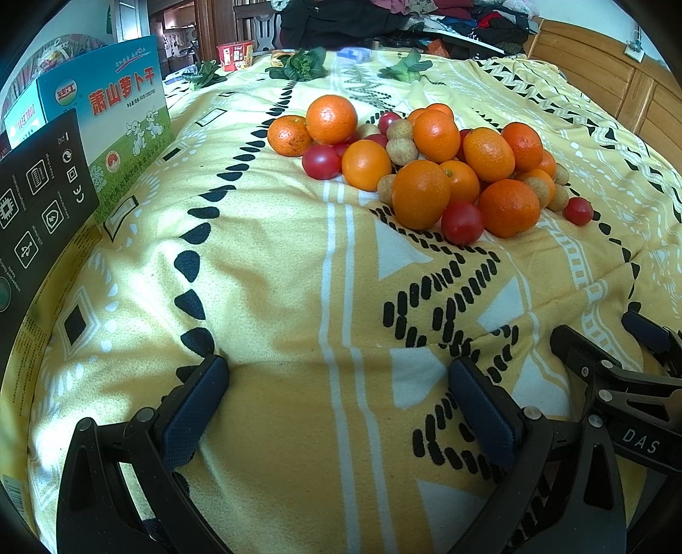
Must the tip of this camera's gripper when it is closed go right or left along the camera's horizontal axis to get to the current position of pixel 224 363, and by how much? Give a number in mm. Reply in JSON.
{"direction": "left", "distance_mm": 44}

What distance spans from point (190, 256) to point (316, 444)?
3.73 inches

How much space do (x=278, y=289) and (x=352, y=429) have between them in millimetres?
63

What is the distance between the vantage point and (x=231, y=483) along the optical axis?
62 mm

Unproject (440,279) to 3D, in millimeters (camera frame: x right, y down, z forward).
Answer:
(47, -2, 117)

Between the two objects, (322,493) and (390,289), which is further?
(390,289)

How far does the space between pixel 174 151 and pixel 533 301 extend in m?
0.321

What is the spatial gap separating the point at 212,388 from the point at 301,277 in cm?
5.9

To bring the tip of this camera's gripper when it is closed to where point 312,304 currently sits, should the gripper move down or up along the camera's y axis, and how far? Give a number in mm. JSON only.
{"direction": "up", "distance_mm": 26}

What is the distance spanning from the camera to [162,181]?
0.157 m

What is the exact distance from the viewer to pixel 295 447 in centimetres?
7.3

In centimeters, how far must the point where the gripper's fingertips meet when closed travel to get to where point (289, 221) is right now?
7.2

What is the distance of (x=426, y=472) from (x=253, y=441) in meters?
0.059

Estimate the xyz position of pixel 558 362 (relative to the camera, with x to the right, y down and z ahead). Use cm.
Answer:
(11.3, 4.1, 9.6)

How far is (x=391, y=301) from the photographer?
0.108 meters

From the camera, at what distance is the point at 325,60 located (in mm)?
645

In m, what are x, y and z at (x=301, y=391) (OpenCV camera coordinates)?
(-0.014, 0.038, 0.086)

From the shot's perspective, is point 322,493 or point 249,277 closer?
point 322,493

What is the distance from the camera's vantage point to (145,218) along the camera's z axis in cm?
12.7

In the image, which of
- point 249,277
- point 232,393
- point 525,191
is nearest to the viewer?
point 232,393

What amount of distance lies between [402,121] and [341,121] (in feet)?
0.173

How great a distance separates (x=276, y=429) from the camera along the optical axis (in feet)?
0.251

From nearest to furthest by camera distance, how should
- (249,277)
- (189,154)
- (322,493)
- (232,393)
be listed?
(322,493), (232,393), (249,277), (189,154)

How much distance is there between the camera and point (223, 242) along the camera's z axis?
0.114m

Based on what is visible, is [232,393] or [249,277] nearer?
[232,393]

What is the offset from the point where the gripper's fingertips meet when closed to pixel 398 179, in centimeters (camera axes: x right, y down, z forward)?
(3.3, -9.4, 0.8)

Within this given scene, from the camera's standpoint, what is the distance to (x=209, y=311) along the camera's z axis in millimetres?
101
